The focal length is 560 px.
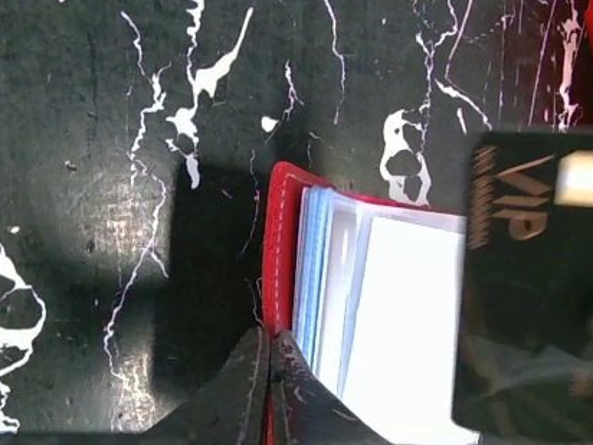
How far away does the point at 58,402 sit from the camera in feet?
0.576

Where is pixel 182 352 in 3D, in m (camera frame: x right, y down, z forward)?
(-0.041, 0.046, 0.194)

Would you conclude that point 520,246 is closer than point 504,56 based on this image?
Yes

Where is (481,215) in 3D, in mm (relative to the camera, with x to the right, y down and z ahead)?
(45, -2, 138)

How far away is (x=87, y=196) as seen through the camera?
0.176 meters

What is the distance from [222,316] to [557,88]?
19.1cm

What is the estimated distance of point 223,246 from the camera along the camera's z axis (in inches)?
7.84

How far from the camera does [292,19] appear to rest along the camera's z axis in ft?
0.676

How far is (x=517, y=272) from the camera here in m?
0.137

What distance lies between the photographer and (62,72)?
0.171 m

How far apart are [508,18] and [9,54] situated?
0.661 ft

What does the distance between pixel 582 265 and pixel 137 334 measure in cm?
13.5

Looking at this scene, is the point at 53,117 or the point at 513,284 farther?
the point at 53,117

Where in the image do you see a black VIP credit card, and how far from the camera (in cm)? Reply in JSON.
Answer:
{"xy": [562, 278], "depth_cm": 13.4}

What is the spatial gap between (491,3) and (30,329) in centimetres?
22.3

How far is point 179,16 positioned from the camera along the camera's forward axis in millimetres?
187

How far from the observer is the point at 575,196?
0.129 metres

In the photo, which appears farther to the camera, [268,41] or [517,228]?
[268,41]
